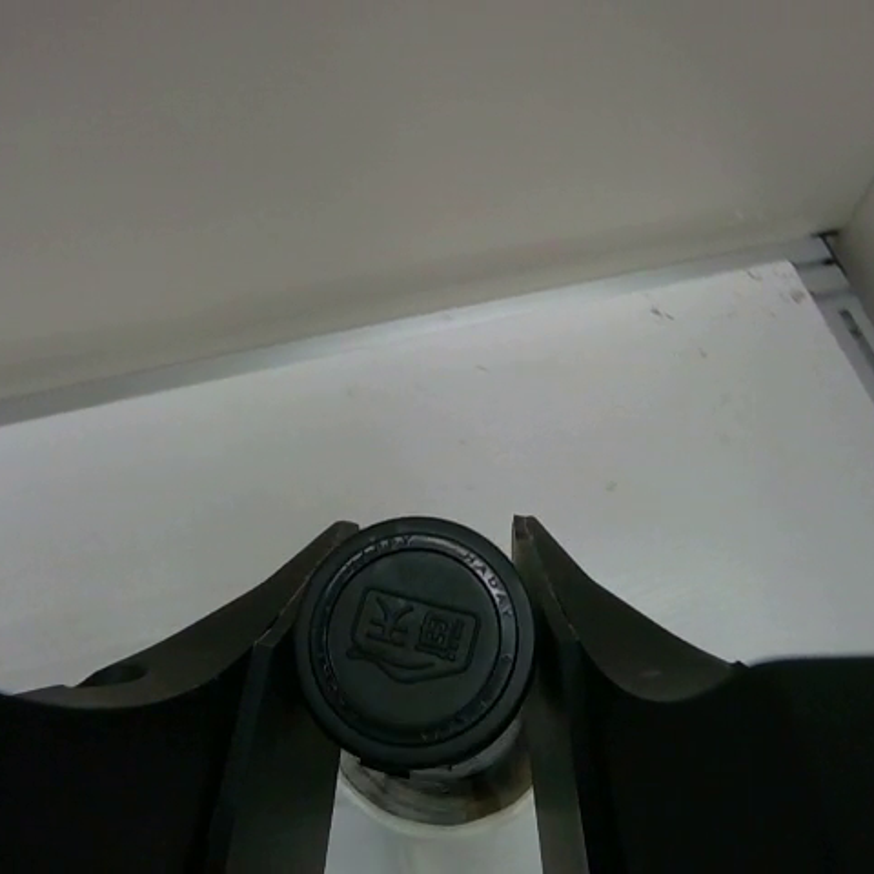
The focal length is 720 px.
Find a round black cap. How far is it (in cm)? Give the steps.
Position in the image: (414, 629)
Opposite edges: (404, 519), (425, 767)
Span in pixels = sqrt((425 - 404)^2 + (767 - 519)^2) = 249 px
True span: about 3.3 cm
Distance from the camera = focal length * true span / span in pixels = 720 * 3.3 / 249 = 9.5 cm
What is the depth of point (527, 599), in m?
0.097
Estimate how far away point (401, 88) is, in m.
0.356
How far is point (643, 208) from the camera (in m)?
0.480
